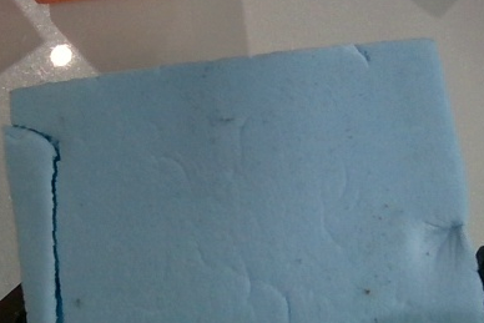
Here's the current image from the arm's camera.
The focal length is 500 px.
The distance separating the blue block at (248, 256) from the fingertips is 33mm.
